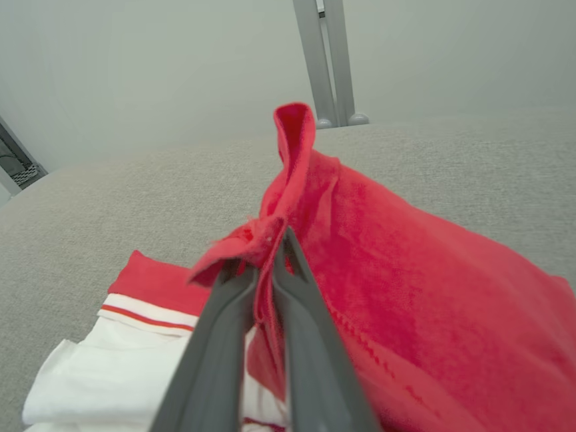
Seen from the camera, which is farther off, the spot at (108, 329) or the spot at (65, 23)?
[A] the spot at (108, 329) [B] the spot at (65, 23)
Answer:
[B] the spot at (65, 23)
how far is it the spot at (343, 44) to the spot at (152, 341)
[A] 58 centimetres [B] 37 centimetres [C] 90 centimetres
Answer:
[A] 58 centimetres
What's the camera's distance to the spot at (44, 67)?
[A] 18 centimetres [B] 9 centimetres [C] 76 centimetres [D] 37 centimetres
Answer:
[C] 76 centimetres
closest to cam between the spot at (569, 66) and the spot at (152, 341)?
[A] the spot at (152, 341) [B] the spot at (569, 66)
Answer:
[A] the spot at (152, 341)
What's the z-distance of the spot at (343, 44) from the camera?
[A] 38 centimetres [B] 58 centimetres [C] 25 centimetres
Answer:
[B] 58 centimetres
